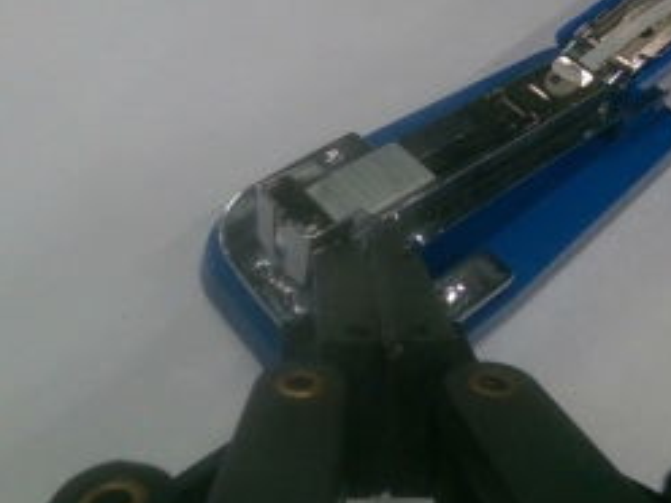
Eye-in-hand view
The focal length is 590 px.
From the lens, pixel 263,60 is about 18.6 cm away.
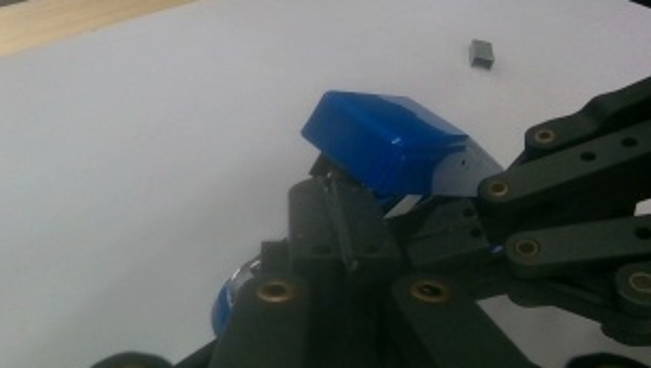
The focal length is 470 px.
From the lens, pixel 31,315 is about 14.8 cm away.
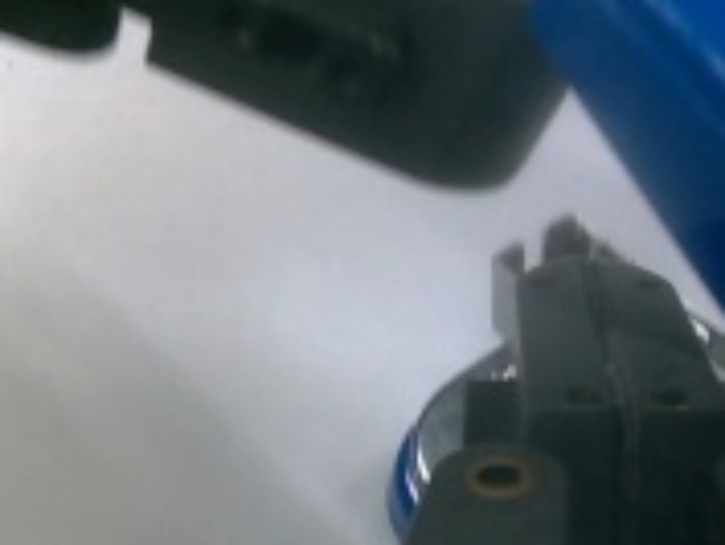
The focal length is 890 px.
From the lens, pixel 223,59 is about 8.6 cm away.
